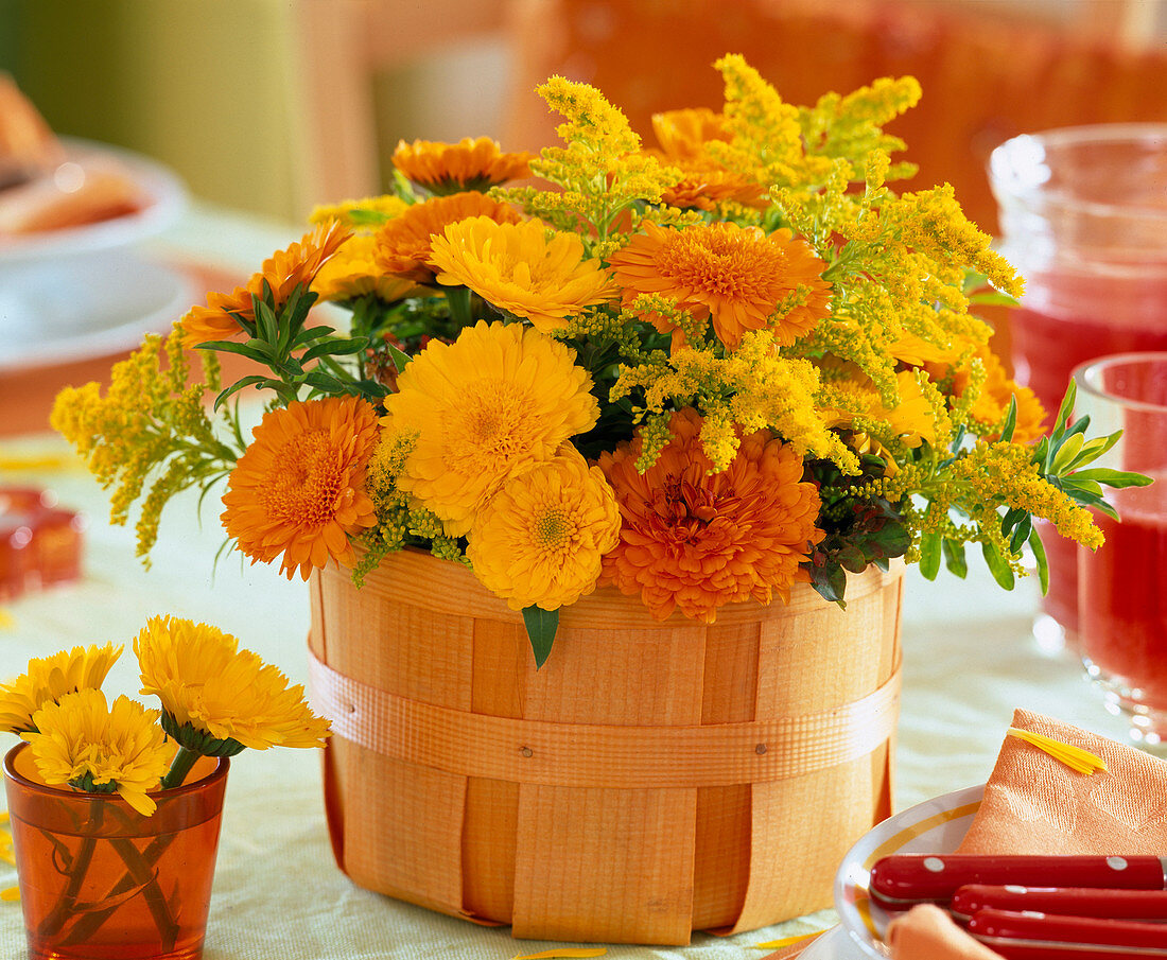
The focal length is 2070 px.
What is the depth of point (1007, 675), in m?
0.876
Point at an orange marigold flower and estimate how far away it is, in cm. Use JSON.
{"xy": [709, 523], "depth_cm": 60.7}
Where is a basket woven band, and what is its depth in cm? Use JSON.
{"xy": [603, 742], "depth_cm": 63.1}
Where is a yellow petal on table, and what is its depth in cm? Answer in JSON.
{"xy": [1061, 751], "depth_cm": 66.4}
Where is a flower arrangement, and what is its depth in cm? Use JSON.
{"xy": [616, 366], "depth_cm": 61.3}
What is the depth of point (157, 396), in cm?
67.9
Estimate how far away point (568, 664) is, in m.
0.626
